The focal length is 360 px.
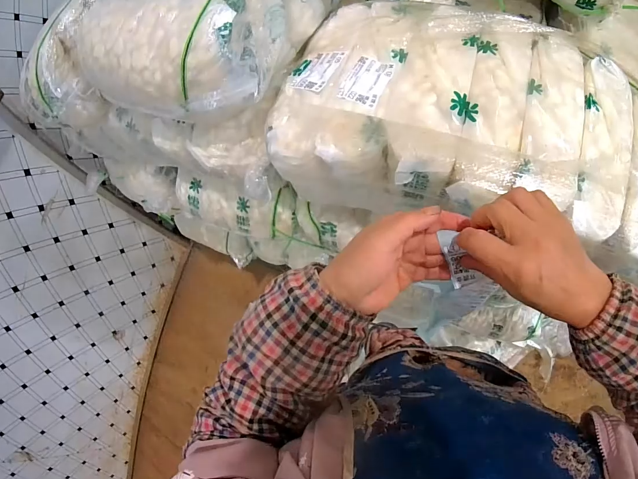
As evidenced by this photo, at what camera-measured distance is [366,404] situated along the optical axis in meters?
0.273

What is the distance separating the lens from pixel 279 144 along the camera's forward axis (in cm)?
39.9

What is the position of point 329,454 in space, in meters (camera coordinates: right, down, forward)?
(-0.001, 0.146, 0.214)

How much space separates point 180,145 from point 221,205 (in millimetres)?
179

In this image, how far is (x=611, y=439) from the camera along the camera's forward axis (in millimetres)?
172

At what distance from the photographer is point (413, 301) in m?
0.923

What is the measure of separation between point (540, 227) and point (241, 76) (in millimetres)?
336

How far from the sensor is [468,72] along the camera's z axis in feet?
1.145

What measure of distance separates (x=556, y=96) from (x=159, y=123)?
0.524 meters

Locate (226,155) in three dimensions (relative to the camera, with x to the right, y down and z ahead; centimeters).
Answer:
(-12.8, -11.1, 46.1)

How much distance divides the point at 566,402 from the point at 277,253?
1.126 meters

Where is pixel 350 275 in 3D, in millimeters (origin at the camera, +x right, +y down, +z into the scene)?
(22, 25, 249)

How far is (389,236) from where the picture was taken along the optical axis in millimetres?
242

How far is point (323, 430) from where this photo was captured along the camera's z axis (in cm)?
24.5

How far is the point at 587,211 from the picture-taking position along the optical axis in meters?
0.284

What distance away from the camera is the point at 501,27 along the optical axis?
34.3 centimetres

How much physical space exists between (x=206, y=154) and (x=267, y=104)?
4.10 inches

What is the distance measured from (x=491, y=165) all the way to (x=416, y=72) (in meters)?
0.139
